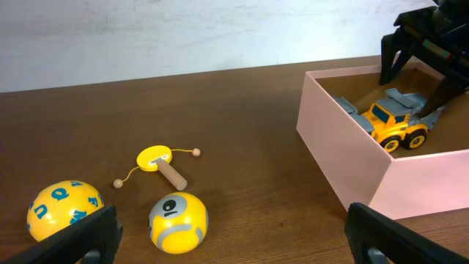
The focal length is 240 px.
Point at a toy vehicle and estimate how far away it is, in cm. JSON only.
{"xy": [391, 123], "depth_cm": 31.3}
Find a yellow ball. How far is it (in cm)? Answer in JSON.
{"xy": [69, 200], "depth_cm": 22.3}
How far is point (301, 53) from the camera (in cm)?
63.2
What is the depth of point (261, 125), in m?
0.416
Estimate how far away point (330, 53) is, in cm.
65.0
